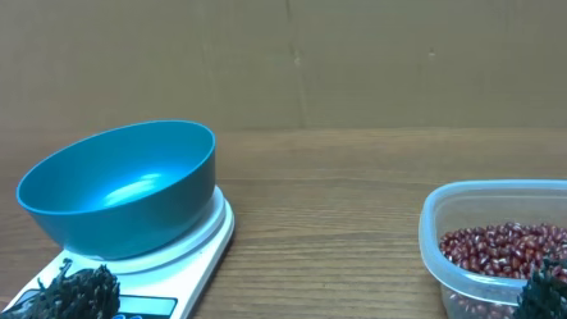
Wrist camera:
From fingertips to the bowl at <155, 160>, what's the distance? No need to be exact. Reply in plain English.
Close to 394 mm.
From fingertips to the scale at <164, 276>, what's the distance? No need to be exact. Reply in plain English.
Close to 292 mm.
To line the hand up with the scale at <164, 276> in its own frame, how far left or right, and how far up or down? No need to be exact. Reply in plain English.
It's 132 mm to the left and 175 mm down in the gripper's frame.
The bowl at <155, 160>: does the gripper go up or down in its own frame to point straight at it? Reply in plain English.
In the tool frame, the vertical direction toward the bowl at <155, 160> is down.
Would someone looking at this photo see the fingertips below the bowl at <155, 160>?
Yes.
